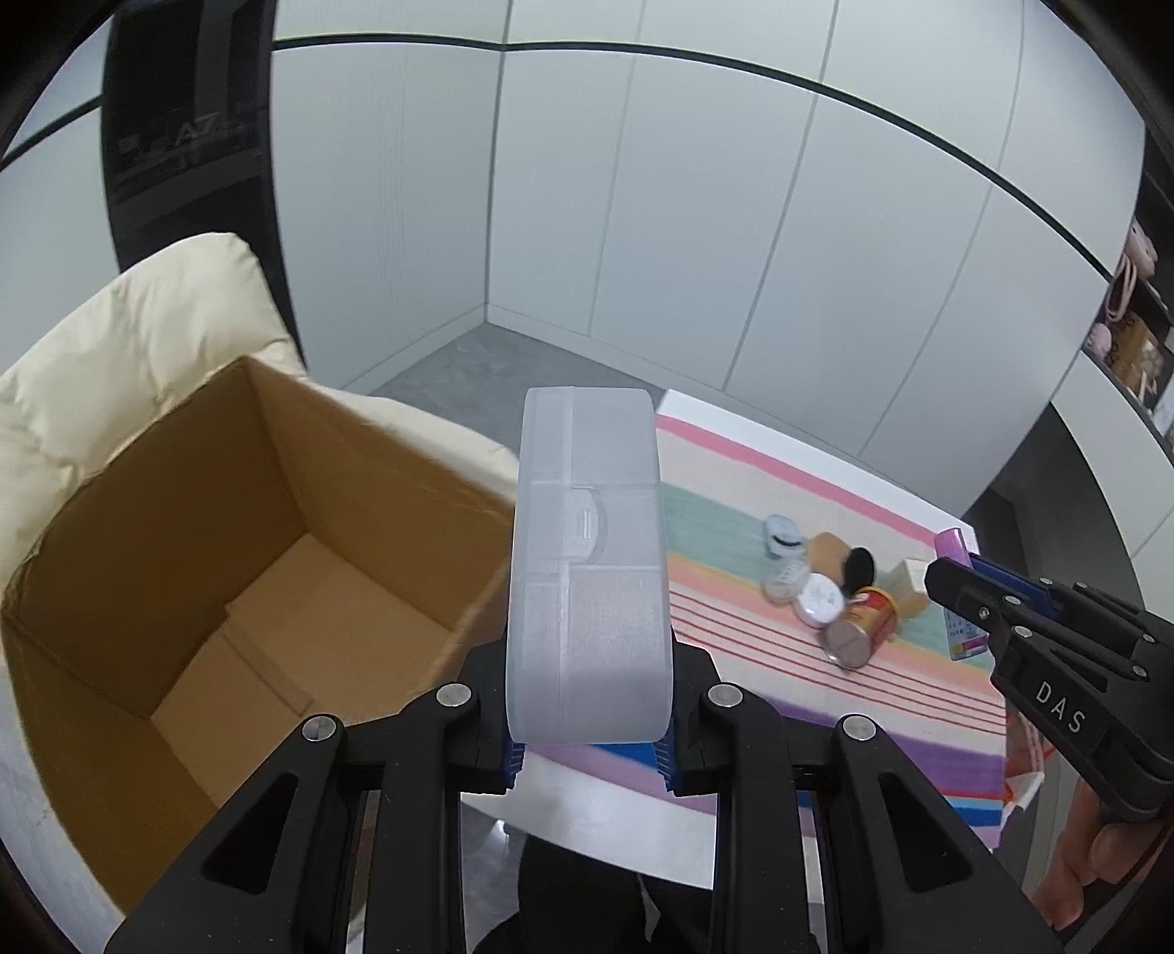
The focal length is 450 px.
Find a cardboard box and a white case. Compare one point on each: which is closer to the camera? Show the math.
Cardboard box: at (266, 564), depth ~ 36.9 cm
White case: at (588, 637), depth ~ 7.5 cm
Compare the depths: 7.5 < 36.9
Answer: white case
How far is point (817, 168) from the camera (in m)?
0.75
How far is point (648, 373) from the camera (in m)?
1.40
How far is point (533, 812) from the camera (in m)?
0.26
